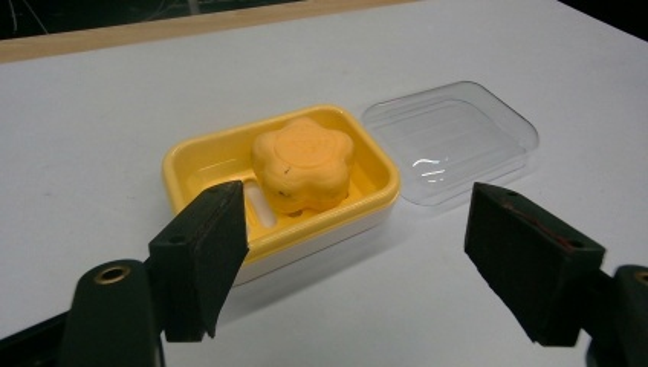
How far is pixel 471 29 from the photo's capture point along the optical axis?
0.422 metres

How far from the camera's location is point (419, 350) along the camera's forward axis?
17.3 cm

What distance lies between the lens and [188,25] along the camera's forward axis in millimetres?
400

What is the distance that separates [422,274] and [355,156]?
8.8 cm

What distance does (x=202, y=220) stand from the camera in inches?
2.91

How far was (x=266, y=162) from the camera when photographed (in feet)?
0.629

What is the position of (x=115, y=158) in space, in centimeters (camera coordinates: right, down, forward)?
(-15.2, -1.9, 23.9)

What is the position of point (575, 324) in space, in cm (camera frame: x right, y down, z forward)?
(5.2, 2.9, 6.8)

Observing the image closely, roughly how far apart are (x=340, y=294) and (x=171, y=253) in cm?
13.9

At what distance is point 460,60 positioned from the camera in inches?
14.53

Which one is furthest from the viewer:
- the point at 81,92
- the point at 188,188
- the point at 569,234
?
the point at 81,92

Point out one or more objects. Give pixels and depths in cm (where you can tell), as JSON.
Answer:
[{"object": "clear plastic lid", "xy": [451, 138]}, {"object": "orange flower-shaped soap bar", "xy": [303, 162], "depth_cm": 18.8}, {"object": "yellow rectangular plastic soap dish", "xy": [197, 164], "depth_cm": 21.2}]

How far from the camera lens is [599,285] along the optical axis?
0.064 meters

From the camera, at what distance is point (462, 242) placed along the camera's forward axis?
21.7 cm

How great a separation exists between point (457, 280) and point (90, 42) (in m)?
0.433

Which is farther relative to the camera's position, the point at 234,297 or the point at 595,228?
the point at 595,228

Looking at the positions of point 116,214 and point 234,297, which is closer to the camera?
point 234,297

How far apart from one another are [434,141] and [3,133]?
33.3cm
